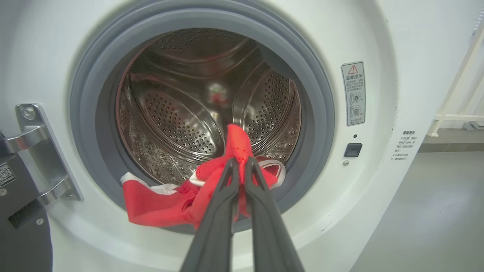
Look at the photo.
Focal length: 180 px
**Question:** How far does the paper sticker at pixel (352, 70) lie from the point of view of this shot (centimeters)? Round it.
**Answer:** roughly 22 cm

